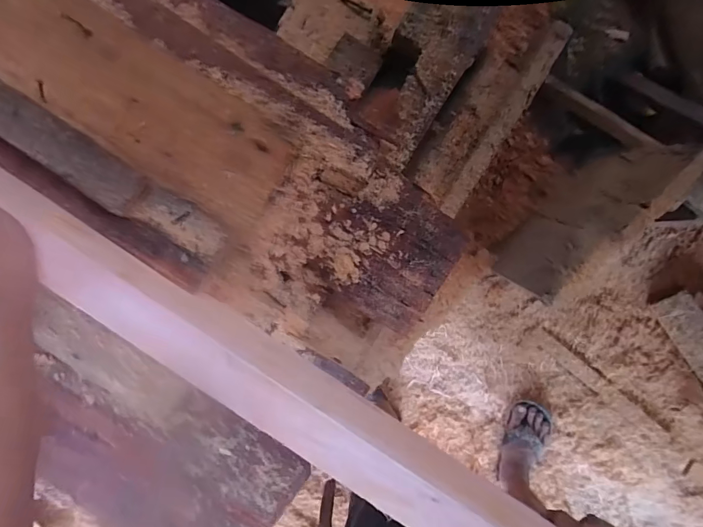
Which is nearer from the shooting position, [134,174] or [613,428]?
[134,174]

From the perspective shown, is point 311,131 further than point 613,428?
No

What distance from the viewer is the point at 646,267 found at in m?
0.998

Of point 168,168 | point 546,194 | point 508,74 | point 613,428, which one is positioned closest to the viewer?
point 168,168

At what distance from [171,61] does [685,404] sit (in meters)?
1.301

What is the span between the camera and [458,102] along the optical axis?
1.786 ft

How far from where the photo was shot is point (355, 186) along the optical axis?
18.20 inches

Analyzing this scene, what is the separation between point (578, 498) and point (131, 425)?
1137mm

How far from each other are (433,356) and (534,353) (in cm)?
25.1

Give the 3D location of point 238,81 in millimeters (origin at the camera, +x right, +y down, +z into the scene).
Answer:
(-126, -203, 461)

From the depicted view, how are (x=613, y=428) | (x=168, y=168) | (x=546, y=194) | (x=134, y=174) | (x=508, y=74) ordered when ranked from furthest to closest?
1. (x=613, y=428)
2. (x=546, y=194)
3. (x=508, y=74)
4. (x=168, y=168)
5. (x=134, y=174)

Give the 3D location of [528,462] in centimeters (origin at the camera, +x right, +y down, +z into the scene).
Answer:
(42.8, 48.2, 100.0)

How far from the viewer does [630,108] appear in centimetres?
68.4

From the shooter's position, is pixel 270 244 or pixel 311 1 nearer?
pixel 270 244

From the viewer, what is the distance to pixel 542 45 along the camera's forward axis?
520 mm

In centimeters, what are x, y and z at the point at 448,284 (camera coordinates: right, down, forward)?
(15.5, 3.4, 65.6)

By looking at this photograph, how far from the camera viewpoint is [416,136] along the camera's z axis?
1.573 feet

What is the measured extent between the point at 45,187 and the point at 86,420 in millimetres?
275

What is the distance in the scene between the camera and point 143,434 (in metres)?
0.494

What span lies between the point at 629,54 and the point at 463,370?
0.733 meters

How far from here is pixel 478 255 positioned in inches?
27.12

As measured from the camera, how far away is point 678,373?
1.010 metres

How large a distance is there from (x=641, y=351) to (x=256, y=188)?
104.9cm
